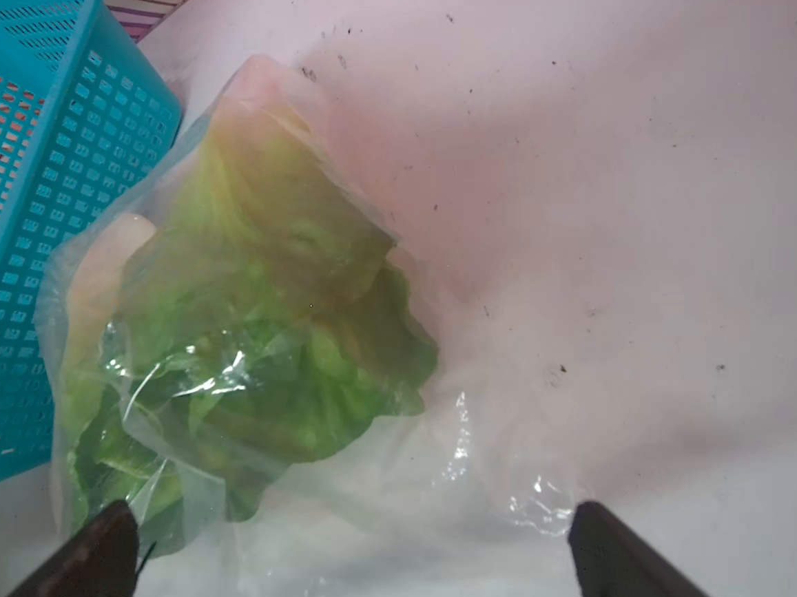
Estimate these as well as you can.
**How far is the green chinese cabbages at x=273, y=315 from where the fingertips are? No need to be exact.**
9 cm

